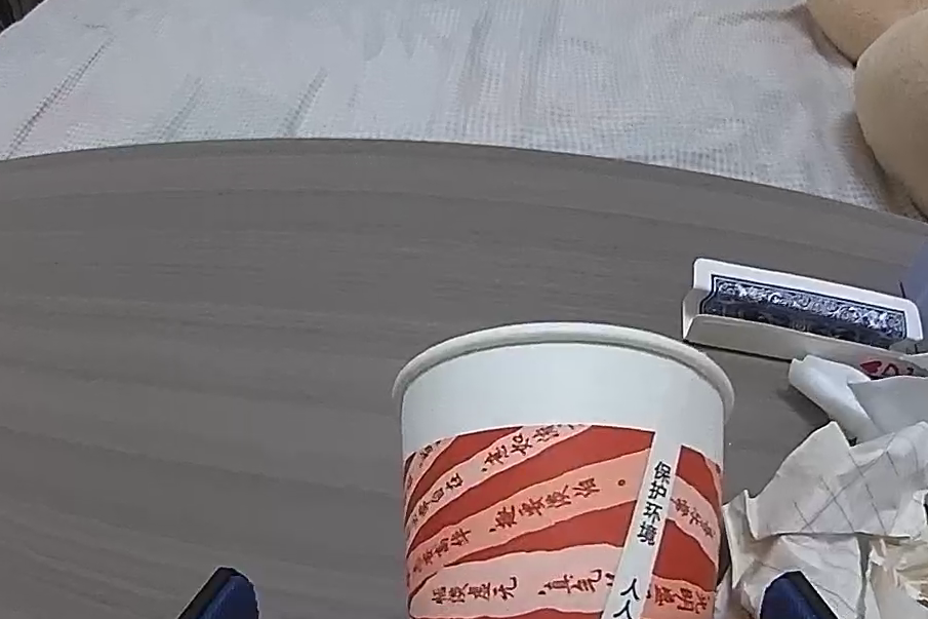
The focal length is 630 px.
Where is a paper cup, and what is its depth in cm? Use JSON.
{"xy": [562, 565], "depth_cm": 9.4}
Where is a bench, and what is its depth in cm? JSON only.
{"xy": [101, 348], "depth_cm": 18.4}
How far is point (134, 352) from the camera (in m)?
0.184
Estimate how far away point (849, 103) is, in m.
0.473
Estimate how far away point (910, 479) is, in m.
0.125
